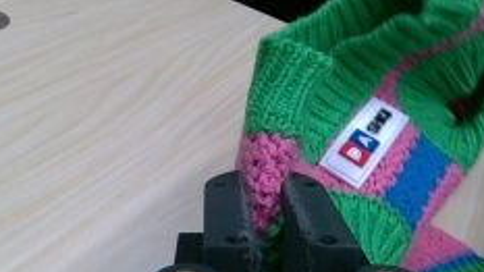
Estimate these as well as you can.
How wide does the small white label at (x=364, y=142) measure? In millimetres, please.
13 mm
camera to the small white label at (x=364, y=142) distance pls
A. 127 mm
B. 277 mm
A
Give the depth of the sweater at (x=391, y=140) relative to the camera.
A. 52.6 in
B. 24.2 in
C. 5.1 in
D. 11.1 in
C
